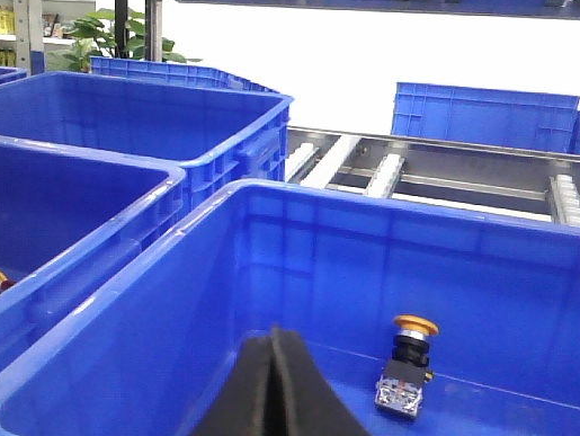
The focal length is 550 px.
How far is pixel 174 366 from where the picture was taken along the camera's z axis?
15.32 inches

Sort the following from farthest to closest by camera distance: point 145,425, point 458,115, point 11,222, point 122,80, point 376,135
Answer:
point 458,115 → point 376,135 → point 122,80 → point 11,222 → point 145,425

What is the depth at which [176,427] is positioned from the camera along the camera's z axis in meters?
0.406

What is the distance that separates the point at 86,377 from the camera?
0.939ft

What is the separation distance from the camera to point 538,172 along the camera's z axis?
89.8cm

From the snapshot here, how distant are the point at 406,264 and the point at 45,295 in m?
0.269

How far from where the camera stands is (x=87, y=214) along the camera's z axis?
0.531m

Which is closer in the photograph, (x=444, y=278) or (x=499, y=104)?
(x=444, y=278)

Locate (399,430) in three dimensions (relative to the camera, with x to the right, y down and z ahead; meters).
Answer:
(0.083, 0.163, 0.426)

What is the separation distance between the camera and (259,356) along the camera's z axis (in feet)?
0.331

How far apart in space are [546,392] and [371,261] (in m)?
0.173

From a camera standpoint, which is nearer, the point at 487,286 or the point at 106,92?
the point at 487,286

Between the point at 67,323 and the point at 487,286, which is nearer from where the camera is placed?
the point at 67,323

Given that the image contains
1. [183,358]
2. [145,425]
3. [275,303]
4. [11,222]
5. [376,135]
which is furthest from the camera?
[376,135]

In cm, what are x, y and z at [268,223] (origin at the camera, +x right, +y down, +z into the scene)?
(-1.9, 0.5, 47.7)

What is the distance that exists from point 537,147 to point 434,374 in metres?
0.707

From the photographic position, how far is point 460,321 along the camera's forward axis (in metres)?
0.452

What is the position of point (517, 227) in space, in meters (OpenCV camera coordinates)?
(0.164, 0.007, 0.408)

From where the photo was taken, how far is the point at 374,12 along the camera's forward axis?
137.8cm

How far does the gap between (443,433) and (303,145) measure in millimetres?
631

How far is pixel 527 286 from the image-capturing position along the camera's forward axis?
0.423m

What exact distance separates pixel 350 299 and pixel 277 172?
0.306 meters

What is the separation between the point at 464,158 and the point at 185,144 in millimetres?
460
